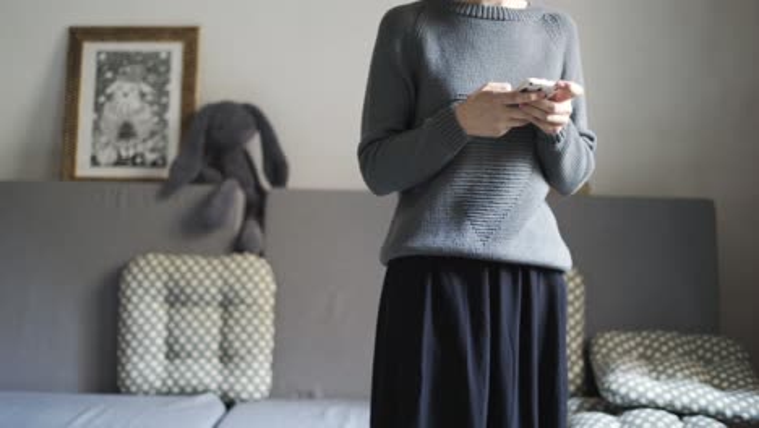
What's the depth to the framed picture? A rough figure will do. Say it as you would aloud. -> two hundred seventy centimetres
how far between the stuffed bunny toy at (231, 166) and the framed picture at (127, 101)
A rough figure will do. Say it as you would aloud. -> thirty-eight centimetres
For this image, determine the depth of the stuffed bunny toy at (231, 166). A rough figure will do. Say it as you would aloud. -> two hundred fifty-six centimetres
